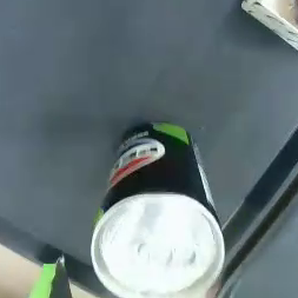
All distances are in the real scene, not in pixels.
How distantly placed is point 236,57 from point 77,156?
0.384 ft

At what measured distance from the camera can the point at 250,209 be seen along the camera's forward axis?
28.0 cm

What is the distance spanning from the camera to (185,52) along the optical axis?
0.249 meters

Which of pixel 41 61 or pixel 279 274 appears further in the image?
pixel 279 274

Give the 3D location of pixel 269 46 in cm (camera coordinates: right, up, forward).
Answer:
(7.3, 6.3, 24.8)

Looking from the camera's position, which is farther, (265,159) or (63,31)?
(265,159)

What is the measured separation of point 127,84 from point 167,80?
2.4 cm

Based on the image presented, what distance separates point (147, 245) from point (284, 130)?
0.472 feet

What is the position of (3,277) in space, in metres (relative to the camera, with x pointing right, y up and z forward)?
(-0.111, -0.096, 0.300)

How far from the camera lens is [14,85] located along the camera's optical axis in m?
0.255

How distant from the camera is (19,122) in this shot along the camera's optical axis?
0.861ft

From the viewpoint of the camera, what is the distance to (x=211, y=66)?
0.251m

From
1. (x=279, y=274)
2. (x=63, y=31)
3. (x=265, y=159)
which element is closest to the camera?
(x=63, y=31)

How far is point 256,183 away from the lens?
0.275 metres

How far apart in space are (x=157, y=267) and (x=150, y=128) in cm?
10.1

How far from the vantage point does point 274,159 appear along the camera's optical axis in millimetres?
270

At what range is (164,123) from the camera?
0.262 metres
